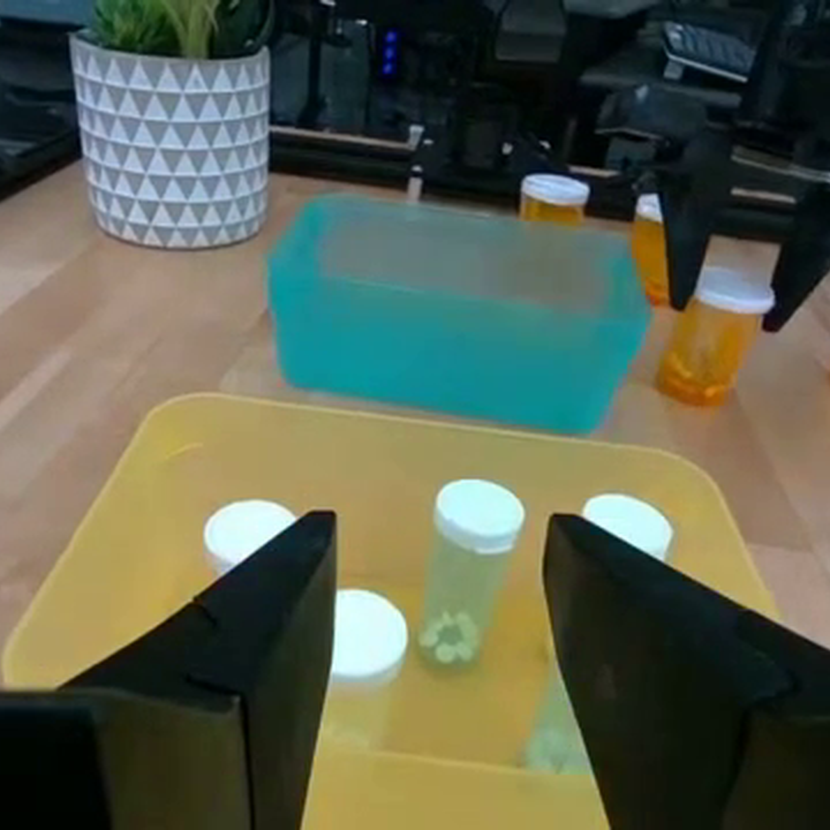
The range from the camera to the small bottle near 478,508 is 227 millimeters.
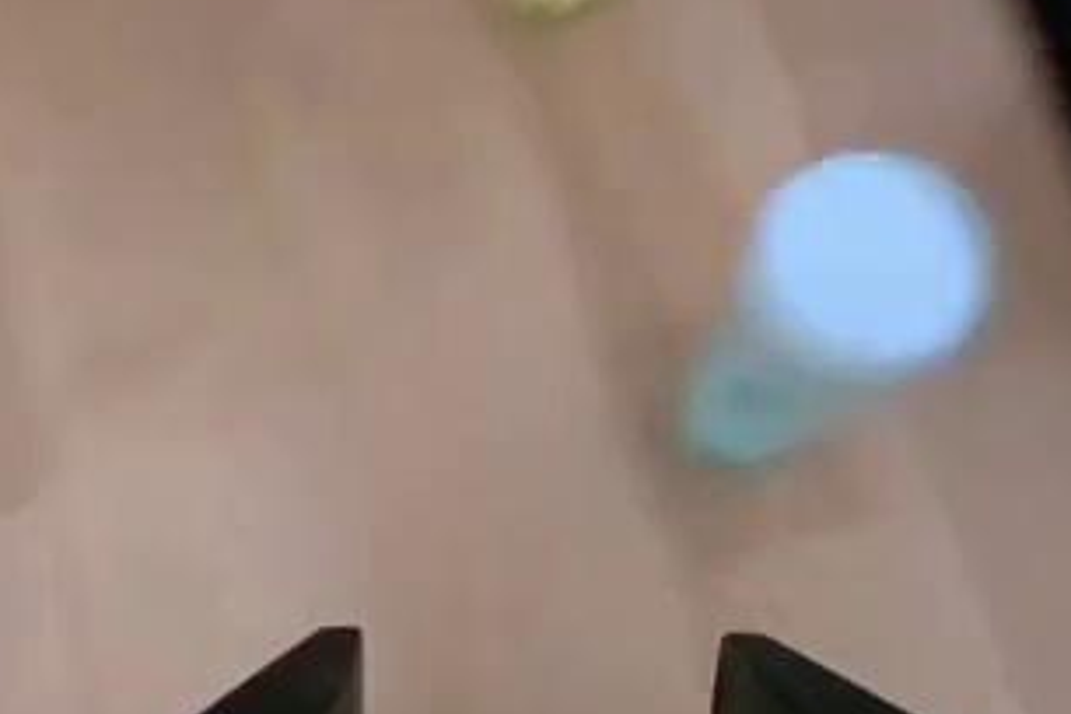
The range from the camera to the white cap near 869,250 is 132 millimeters.
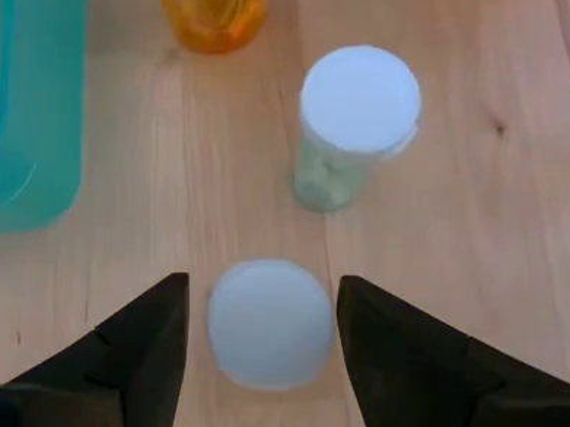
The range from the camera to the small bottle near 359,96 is 106 millimeters.
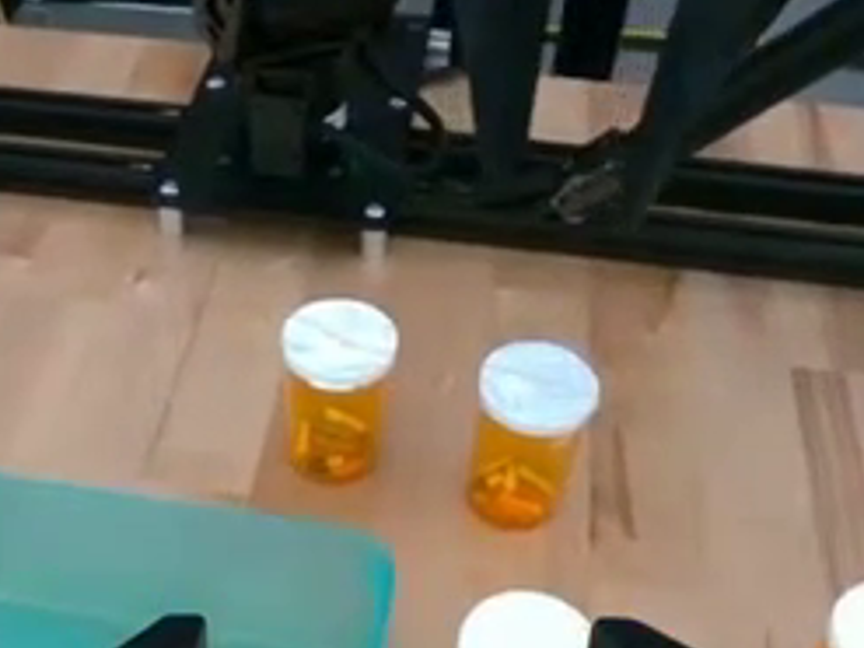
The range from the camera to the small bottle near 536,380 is 434 millimeters.
